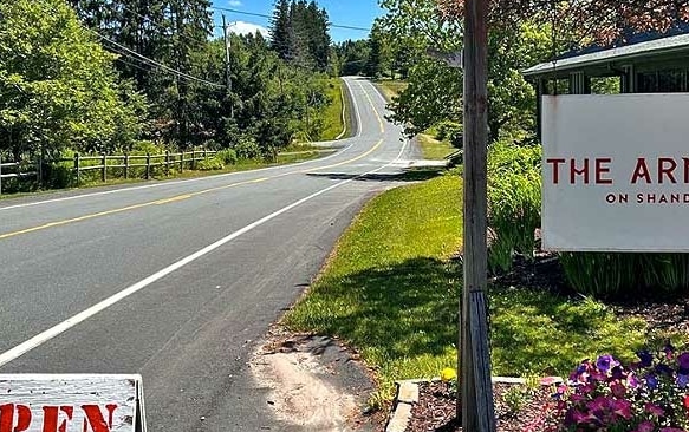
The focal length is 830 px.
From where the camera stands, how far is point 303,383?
5.58m

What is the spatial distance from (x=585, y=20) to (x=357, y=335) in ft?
9.78

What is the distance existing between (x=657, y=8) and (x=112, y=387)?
4.62 meters

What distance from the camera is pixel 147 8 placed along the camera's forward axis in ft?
222

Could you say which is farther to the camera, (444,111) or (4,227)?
(444,111)

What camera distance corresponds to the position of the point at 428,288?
26.0ft

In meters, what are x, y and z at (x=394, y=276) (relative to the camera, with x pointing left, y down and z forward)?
(-0.52, 0.64, 8.66)

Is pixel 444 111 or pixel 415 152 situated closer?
pixel 444 111

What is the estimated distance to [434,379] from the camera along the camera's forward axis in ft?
16.1

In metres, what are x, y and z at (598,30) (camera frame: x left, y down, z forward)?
(-1.99, -1.46, 6.46)

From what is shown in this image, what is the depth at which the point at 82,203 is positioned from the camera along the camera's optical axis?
19252 millimetres

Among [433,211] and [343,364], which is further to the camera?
[433,211]

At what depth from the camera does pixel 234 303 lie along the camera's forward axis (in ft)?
26.6

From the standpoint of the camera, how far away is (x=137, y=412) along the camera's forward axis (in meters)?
2.92

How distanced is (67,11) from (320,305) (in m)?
26.3

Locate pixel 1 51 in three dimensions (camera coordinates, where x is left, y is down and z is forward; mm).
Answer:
(11672, -5616, 28661)

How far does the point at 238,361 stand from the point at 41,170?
23181mm

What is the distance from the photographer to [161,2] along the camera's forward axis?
68.3 m

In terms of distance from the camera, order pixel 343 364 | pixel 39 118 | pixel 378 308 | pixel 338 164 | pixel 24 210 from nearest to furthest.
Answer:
pixel 343 364, pixel 378 308, pixel 24 210, pixel 39 118, pixel 338 164

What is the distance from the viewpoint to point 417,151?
193ft

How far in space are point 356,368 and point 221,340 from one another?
4.70ft

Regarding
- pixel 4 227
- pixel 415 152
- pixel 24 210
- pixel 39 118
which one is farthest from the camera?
pixel 415 152

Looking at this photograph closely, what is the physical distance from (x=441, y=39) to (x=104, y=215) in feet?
55.6
